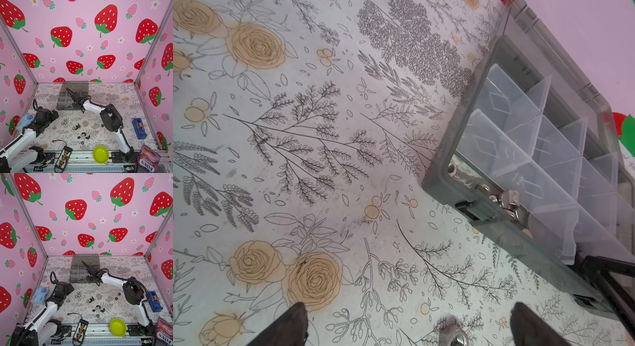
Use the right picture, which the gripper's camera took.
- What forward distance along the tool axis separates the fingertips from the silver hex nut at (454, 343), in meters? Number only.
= 0.048
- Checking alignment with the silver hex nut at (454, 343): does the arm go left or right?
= right
